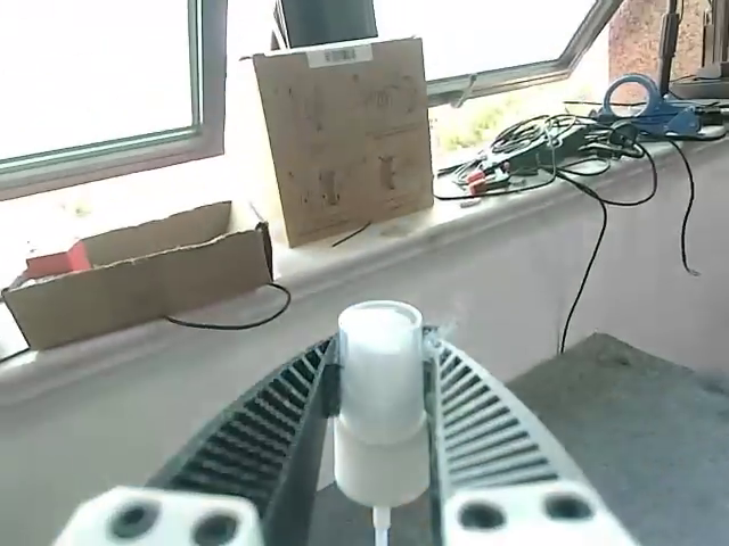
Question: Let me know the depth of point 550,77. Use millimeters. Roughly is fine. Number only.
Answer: 1220

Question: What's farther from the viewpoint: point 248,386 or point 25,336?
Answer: point 248,386

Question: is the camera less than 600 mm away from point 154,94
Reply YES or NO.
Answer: NO.

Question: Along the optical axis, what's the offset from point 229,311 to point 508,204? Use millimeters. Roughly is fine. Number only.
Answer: 163

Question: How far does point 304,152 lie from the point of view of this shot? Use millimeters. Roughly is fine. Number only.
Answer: 502

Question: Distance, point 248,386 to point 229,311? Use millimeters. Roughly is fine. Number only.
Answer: 98

